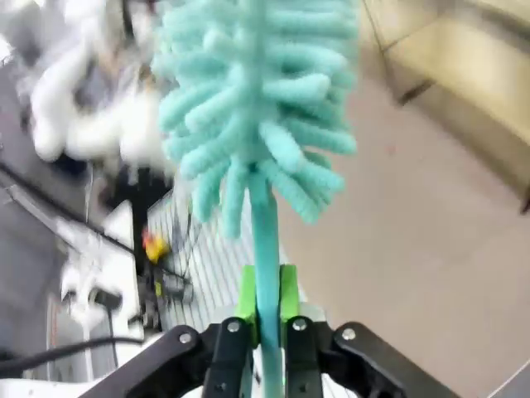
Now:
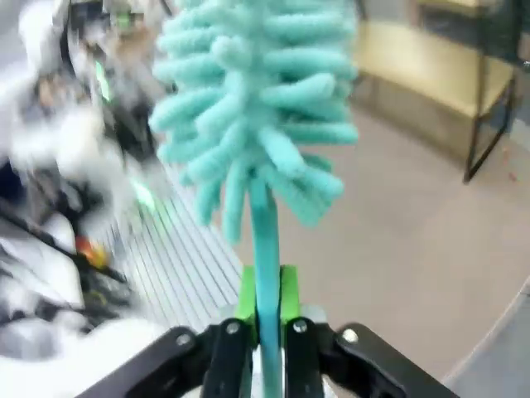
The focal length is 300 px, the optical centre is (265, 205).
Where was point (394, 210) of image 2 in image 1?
[449, 236]
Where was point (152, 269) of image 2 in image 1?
[208, 265]
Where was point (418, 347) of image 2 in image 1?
[450, 377]
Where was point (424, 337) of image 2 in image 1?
[458, 368]
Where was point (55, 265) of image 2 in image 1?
[112, 252]
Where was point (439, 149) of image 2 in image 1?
[500, 175]
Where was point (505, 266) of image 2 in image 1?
out of view
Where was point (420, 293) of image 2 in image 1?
[462, 324]
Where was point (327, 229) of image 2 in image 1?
[381, 248]
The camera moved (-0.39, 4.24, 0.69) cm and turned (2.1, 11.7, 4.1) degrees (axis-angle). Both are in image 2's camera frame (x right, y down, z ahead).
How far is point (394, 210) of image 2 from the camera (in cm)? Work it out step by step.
Same point in image 1: (449, 236)
Lens distortion: too large to triangulate
Depth ≈ 49.5 cm
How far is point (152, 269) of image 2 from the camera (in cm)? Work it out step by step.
Same point in image 1: (208, 265)
Lens distortion: too large to triangulate
Depth ≈ 81.0 cm
